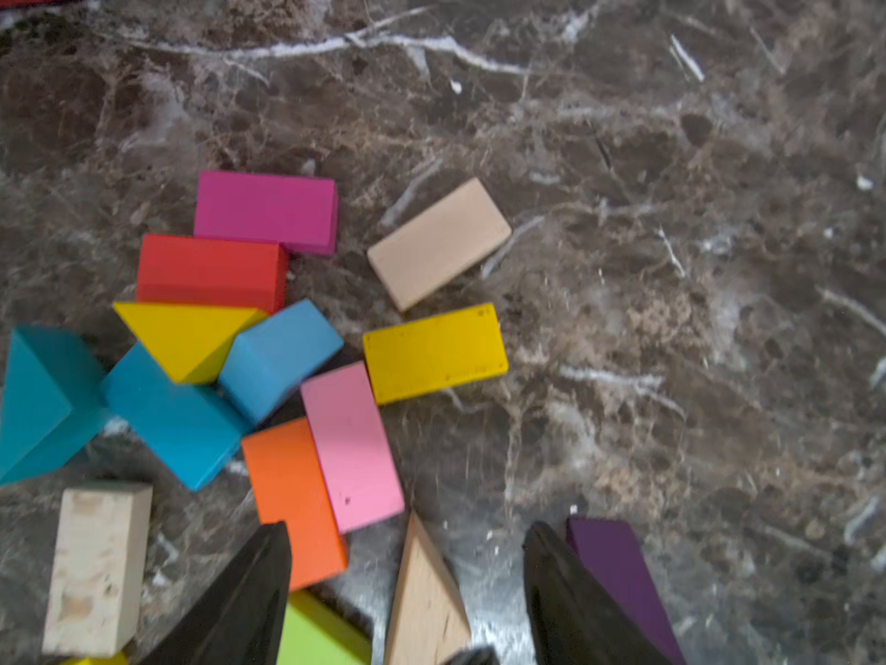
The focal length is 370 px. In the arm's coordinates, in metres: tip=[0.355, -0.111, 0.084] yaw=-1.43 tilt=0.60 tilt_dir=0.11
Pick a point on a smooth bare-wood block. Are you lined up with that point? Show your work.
Smooth bare-wood block: at (433, 247)
Spot straight below the gripper: (398, 481)
Offset right in the image ≈ 0.015 m
Offset up in the image ≈ 0.094 m
Image right, in the arm's axes = (cos(yaw), sin(yaw)) = (cos(-1.43), sin(-1.43)) = (0.140, -0.990)
Image up, in the arm's axes = (-sin(yaw), cos(yaw)) = (0.990, 0.140)
Move = offset right · image right + offset up · image up = 0.015 · (0.140, -0.990) + 0.094 · (0.990, 0.140) = (0.095, -0.002) m
Goal = tip + move = (0.355, -0.111) + (0.095, -0.002) = (0.450, -0.113) m
Length of the move = √(0.095² + (-0.002)²) = 0.095 m
Lined up (within 0.02 m)? 0.095 ≥ 0.02, so no
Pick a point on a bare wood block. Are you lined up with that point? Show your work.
Bare wood block: at (102, 536)
Spot straight below the gripper: (398, 481)
Offset right in the image ≈ -0.121 m
Offset up in the image ≈ -0.019 m
Image right, in the arm's axes = (cos(yaw), sin(yaw)) = (cos(-1.43), sin(-1.43)) = (0.140, -0.990)
Image up, in the arm's axes = (-sin(yaw), cos(yaw)) = (0.990, 0.140)
Move = offset right · image right + offset up · image up = -0.121 · (0.140, -0.990) + (-0.019) · (0.990, 0.140) = (-0.036, 0.117) m
Goal = tip + move = (0.355, -0.111) + (-0.036, 0.117) = (0.319, 0.006) m
Length of the move = √((-0.036)² + 0.117²) = 0.122 m
Lined up (within 0.02 m)? 0.122 ≥ 0.02, so no
